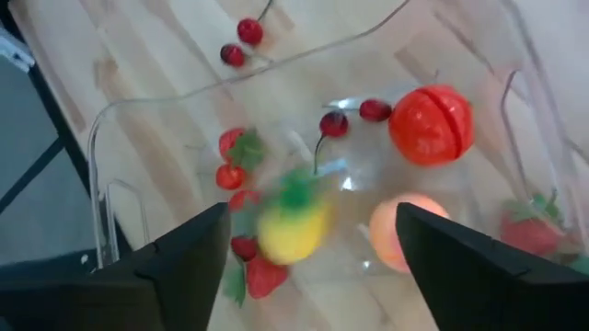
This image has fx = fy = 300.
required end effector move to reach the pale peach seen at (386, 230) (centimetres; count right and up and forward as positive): (+5.0, -5.4, +7.2)
